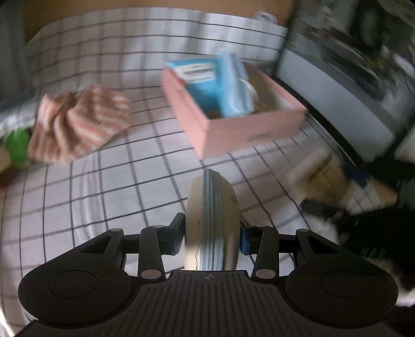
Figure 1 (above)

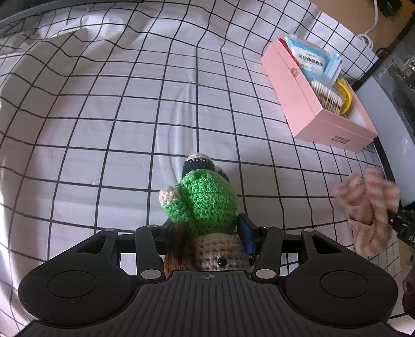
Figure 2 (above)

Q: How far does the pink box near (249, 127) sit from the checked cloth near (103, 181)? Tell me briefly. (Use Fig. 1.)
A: About 0.208 m apart.
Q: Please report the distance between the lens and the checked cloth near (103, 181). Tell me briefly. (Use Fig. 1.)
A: Approximately 0.225 m.
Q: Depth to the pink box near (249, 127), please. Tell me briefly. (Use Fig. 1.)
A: Depth: 0.262 m.
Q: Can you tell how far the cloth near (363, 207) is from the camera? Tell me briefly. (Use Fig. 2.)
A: Estimated at 0.213 m.
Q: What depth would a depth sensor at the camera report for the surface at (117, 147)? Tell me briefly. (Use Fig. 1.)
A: 0.263 m, roughly.
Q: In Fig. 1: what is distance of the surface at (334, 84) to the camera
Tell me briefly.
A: Depth: 0.305 m.
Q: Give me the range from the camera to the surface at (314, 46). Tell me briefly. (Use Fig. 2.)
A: 0.253 m from the camera.
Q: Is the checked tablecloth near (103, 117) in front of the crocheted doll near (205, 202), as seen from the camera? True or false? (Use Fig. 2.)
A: false
